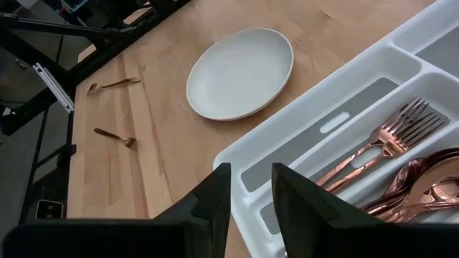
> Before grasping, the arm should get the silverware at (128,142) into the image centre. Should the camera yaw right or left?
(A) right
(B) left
(B) left
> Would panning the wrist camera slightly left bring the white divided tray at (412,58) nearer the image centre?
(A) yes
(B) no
(B) no
